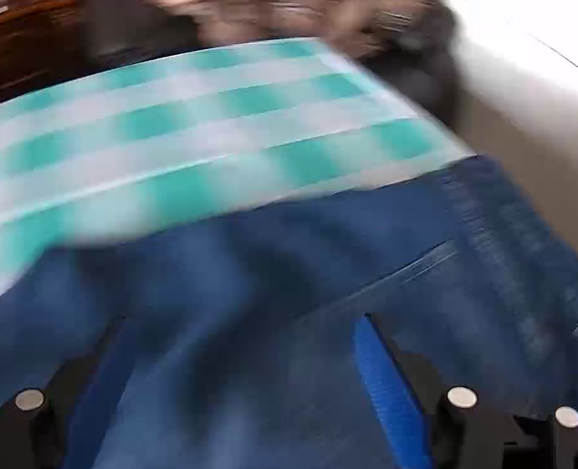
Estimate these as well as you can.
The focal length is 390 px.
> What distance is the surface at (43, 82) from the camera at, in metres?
0.828 m.
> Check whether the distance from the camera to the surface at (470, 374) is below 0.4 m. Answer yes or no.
Yes.
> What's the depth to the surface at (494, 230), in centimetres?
25.8 cm.
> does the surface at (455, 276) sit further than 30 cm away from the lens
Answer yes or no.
No.
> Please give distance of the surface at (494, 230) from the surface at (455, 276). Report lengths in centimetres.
5.6 cm.
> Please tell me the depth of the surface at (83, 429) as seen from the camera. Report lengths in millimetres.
66 mm.
